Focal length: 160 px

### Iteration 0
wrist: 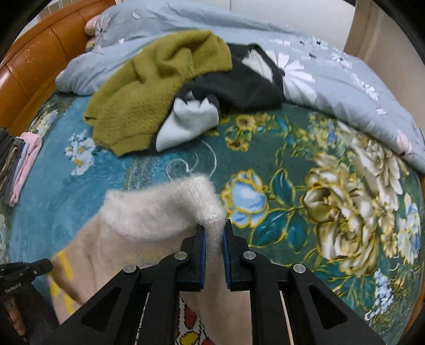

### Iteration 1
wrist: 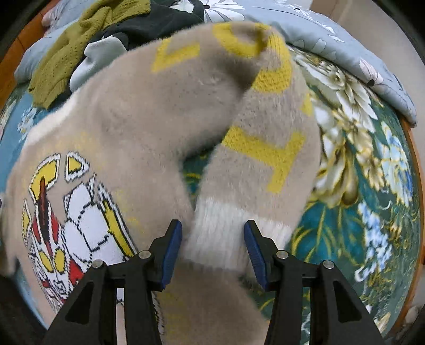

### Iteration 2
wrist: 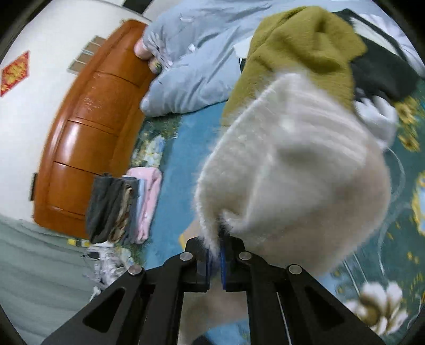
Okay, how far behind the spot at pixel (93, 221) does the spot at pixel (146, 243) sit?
0.135 m.
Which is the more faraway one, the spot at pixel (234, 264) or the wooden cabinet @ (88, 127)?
The wooden cabinet @ (88, 127).
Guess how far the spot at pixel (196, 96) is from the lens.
0.473 m.
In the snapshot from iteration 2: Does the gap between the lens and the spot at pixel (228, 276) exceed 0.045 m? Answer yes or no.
Yes.
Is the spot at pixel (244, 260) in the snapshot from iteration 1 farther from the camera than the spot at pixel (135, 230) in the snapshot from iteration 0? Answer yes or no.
No.
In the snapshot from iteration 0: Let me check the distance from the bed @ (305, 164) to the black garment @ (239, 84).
0.196 m.
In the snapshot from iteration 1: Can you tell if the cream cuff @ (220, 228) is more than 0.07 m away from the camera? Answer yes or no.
Yes.
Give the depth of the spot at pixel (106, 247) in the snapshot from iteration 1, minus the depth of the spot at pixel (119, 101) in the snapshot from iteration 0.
-0.142 m.
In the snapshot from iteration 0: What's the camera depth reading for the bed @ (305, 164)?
0.245 m.
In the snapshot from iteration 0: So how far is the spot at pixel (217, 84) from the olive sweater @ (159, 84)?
0.106 m.
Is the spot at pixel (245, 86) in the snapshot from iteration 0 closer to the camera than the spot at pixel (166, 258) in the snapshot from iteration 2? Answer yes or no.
Yes.
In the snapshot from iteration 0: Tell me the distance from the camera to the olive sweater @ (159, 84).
0.230 m.
